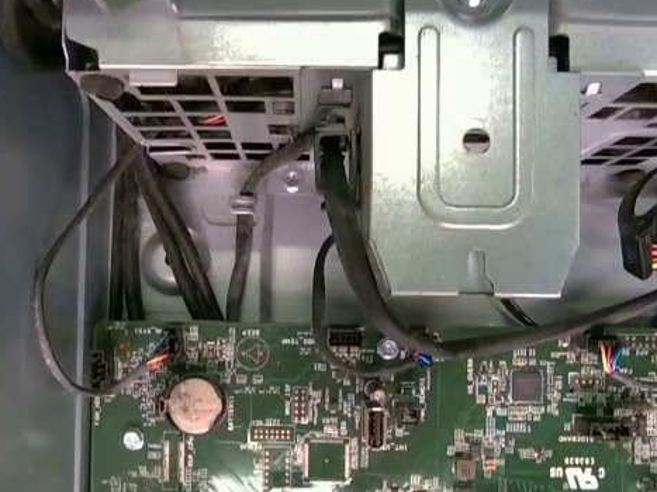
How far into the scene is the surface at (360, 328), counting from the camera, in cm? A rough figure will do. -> 21 centimeters
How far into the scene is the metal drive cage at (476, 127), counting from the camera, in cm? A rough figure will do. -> 13 centimeters
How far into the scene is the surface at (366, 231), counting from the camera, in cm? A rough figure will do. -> 13 centimeters
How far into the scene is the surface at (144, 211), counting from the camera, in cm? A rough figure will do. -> 22 centimeters
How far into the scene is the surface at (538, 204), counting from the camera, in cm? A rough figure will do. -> 13 centimeters
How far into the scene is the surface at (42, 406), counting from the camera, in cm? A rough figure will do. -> 17 centimeters
